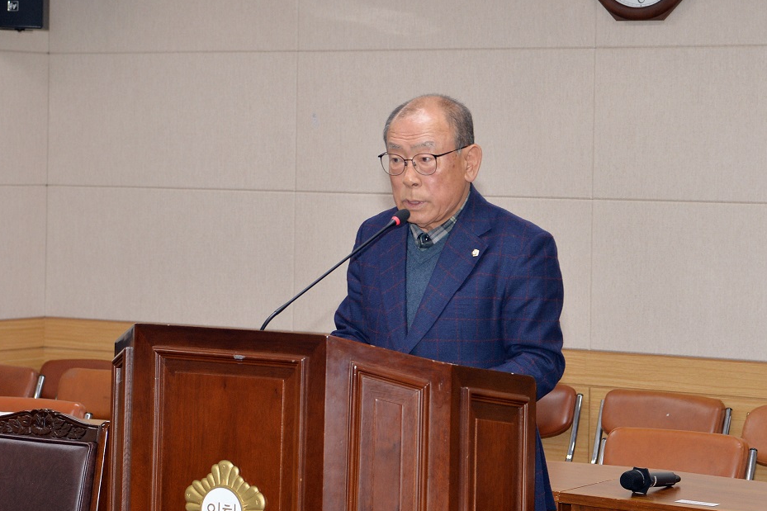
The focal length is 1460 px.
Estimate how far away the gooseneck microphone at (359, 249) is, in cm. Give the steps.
Edges: (261, 324), (409, 212)
Real size across the view ≈ 37.2 cm
Apparent size = √((409 - 261)² + (324 - 212)²) = 186 px
Depth = focal length · real size / apparent size = 1460 · 37.2 / 186 = 292.0 cm
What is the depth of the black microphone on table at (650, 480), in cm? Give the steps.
Edges: (621, 475), (679, 482)
Real size across the view ≈ 17.6 cm
Apparent size = √((679 - 621)² + (482 - 475)²) = 58 px
Depth = focal length · real size / apparent size = 1460 · 17.6 / 58 = 443.0 cm
